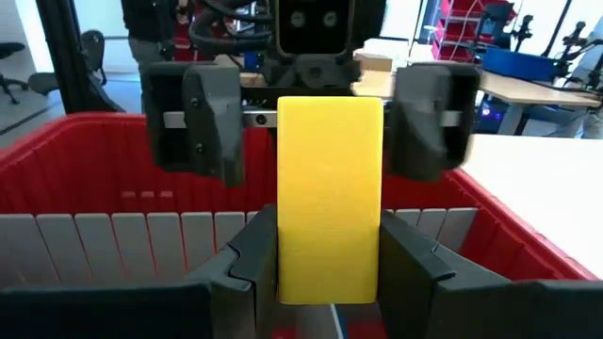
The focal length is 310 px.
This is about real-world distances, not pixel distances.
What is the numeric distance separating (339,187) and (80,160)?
0.499 m

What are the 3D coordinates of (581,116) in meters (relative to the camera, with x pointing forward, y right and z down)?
(2.750, 2.573, -0.478)

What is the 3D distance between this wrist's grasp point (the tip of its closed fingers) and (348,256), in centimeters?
2.2

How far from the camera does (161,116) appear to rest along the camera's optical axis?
0.591 feet

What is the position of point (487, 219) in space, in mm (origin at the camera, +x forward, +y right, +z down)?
(336, 209, 56)

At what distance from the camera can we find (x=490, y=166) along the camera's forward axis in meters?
0.853

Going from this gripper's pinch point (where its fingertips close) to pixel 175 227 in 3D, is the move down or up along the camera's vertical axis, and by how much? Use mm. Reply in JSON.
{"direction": "down", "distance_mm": 40}

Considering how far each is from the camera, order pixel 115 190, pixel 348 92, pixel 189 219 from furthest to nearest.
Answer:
pixel 115 190
pixel 189 219
pixel 348 92

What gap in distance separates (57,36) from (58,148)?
0.529 ft

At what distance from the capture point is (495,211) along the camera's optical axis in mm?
329

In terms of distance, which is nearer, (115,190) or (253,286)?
(253,286)

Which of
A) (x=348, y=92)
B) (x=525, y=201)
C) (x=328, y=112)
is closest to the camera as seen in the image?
(x=328, y=112)

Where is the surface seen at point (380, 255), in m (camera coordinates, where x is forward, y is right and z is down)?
(0.088, 0.024, 0.025)

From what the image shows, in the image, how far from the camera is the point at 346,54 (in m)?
0.202

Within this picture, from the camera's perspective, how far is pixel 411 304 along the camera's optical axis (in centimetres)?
7.0

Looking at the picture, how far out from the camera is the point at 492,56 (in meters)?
2.642

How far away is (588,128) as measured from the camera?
2.780 meters

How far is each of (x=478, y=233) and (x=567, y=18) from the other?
13.521 ft

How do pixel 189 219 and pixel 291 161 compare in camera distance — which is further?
pixel 189 219

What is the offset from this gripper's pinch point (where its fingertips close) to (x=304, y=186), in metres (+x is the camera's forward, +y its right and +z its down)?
(-0.022, -0.009, -0.013)

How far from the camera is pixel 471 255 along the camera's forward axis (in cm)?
35.6

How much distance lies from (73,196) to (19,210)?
94 millimetres

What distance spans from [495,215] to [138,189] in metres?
0.523

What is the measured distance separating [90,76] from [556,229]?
881 mm

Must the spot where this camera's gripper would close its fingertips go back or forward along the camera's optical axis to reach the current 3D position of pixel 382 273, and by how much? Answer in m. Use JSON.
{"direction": "back", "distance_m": 0.022}

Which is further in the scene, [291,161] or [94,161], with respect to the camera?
[94,161]

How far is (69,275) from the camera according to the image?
1.026 feet
